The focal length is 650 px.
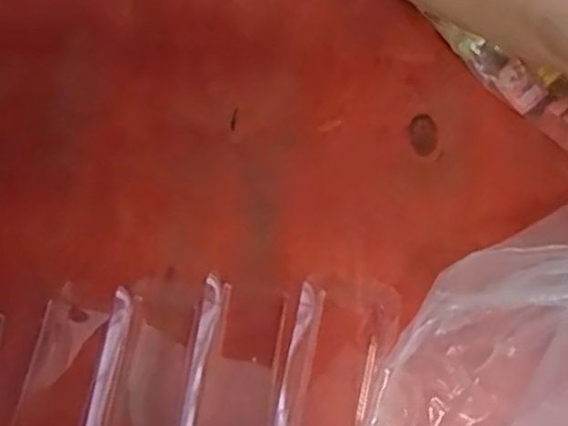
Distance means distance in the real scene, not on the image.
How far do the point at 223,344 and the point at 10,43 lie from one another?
0.196 meters

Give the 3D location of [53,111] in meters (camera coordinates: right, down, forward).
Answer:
(-0.120, -0.054, 0.350)

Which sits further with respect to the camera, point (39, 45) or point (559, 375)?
point (39, 45)

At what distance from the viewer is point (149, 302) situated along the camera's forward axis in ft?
1.069

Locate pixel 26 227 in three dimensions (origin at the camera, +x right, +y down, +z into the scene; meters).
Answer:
(-0.128, 0.007, 0.337)

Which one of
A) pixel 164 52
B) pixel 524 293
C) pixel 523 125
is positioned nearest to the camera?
pixel 524 293

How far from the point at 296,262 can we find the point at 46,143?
0.477 ft

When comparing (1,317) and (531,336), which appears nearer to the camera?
(531,336)

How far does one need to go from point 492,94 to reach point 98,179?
8.04 inches

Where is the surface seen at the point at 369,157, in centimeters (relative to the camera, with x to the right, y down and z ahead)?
(4.3, -2.8, 32.3)

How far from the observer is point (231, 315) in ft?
1.045

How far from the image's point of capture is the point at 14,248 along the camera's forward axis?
333 millimetres

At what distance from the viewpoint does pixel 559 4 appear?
20.0cm

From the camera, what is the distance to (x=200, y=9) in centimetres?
34.9

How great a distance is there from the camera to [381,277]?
12.16 inches

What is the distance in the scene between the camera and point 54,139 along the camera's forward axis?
347 millimetres

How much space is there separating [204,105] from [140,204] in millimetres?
60

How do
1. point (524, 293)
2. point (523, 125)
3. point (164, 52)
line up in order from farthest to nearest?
point (164, 52), point (523, 125), point (524, 293)

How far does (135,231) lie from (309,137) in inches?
3.88

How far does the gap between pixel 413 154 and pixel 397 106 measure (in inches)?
1.05

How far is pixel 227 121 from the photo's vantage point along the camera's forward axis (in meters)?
0.337

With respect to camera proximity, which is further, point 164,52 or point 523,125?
point 164,52

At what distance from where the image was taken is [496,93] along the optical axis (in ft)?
1.036
